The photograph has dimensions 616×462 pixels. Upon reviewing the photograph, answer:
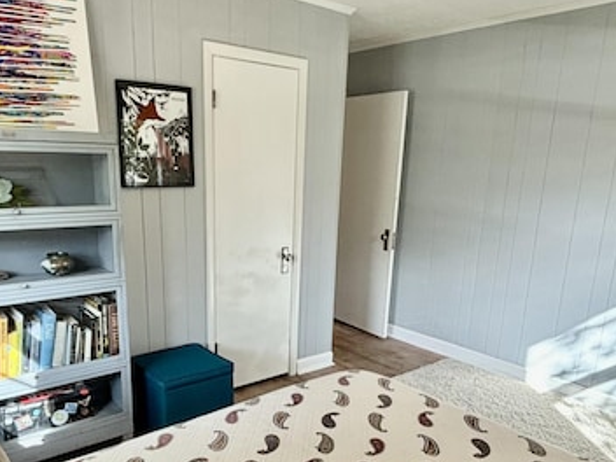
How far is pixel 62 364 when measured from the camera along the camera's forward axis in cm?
241

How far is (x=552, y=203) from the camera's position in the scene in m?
3.41

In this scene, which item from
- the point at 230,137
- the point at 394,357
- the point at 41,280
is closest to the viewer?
the point at 41,280

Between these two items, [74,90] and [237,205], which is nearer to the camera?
[74,90]

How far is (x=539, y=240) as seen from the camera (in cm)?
348

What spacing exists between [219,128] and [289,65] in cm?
63

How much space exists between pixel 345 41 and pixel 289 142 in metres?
0.81

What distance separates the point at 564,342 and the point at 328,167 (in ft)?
6.70

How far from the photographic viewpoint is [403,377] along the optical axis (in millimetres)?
3624

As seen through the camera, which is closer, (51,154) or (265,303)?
(51,154)

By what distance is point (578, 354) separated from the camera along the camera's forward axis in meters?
3.30

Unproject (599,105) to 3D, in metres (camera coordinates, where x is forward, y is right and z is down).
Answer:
(3.20, 1.81, -0.76)

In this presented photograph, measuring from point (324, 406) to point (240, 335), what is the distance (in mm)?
1480

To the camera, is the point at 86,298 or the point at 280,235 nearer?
the point at 86,298

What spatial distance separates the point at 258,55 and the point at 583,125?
6.82 feet

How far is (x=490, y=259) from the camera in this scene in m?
3.76

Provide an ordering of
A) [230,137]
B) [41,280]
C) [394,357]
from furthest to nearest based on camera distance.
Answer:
1. [394,357]
2. [230,137]
3. [41,280]

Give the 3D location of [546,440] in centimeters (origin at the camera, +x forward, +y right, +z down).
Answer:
(276, 139, 122)

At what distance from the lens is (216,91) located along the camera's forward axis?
3050 mm

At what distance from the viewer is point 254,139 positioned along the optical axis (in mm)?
3226

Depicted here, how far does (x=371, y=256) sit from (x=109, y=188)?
262 centimetres

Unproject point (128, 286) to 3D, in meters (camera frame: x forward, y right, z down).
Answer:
(2.83, -1.00, 0.32)

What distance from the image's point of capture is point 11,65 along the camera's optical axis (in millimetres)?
2391
